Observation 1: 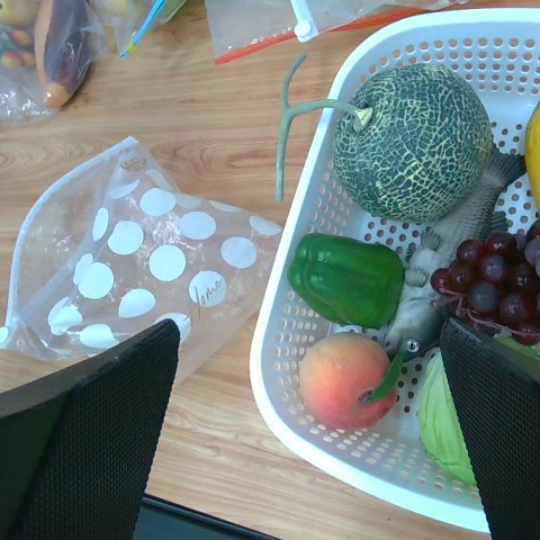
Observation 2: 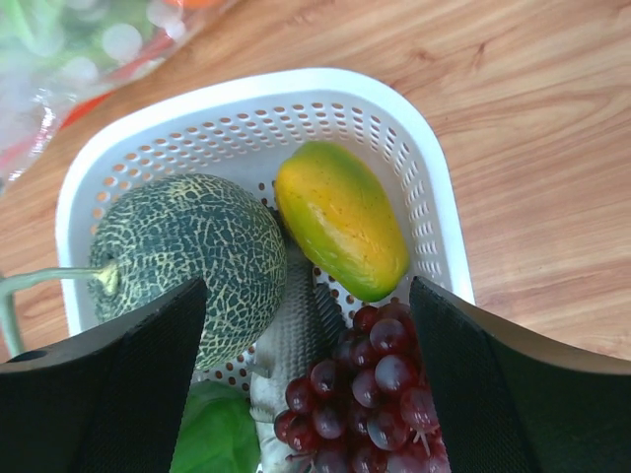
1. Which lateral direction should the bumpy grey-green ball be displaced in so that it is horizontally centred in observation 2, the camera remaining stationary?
right
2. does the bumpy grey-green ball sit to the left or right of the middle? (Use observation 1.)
right
